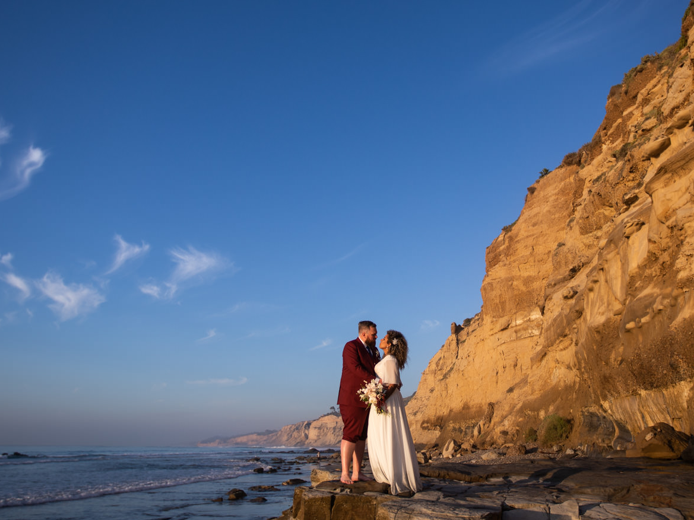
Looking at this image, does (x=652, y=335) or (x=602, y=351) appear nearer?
(x=652, y=335)

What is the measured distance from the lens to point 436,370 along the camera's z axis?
1835 inches

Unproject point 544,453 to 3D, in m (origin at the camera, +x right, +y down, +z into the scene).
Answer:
(6.08, 5.87, 15.65)

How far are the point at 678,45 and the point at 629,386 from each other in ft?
50.0

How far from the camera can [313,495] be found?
565 centimetres

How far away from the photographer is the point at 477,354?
33872 mm

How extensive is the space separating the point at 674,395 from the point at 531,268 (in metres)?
20.6

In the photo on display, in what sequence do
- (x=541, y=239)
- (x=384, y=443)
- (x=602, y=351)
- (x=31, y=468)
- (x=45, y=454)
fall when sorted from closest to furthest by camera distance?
(x=384, y=443) < (x=602, y=351) < (x=541, y=239) < (x=31, y=468) < (x=45, y=454)

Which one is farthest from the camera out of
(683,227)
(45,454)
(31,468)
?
(45,454)

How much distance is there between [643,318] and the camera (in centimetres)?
1266

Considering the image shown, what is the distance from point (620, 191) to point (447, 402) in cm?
2145

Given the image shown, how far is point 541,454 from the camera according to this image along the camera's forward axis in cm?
1534

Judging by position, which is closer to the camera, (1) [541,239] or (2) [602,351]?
(2) [602,351]

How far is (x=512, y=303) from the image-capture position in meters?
31.5

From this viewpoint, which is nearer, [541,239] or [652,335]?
[652,335]

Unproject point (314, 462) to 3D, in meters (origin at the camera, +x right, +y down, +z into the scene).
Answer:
(-2.39, 16.64, 44.55)

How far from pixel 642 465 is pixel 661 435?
179cm

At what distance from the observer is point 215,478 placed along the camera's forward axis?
31822 mm

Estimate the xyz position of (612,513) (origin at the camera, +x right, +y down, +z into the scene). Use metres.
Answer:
(2.60, 2.46, 4.95)

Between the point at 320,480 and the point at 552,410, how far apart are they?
15350 millimetres

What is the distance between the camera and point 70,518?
16682 mm

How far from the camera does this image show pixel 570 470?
9.01m

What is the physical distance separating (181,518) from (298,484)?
1059 centimetres
